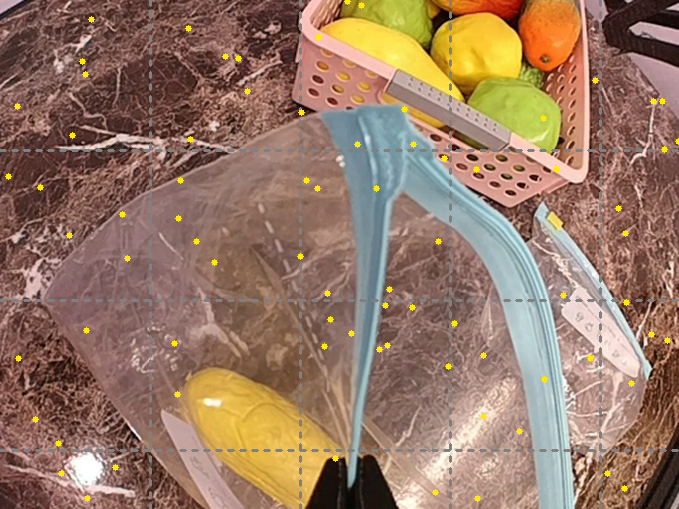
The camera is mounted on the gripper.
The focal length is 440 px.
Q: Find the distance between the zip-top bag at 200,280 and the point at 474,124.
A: Approximately 188 millimeters.
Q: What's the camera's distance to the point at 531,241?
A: Approximately 313 millimeters.
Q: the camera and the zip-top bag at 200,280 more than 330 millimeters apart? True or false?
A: False.
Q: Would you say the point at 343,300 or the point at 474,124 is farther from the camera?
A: The point at 343,300.
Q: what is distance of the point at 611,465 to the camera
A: Approximately 292 millimeters.
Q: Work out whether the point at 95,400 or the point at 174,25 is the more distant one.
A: The point at 174,25.
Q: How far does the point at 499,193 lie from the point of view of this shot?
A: Approximately 307 millimeters.
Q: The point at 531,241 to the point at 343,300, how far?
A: Approximately 155 millimeters.
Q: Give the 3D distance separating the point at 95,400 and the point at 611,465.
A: Approximately 393 millimeters.
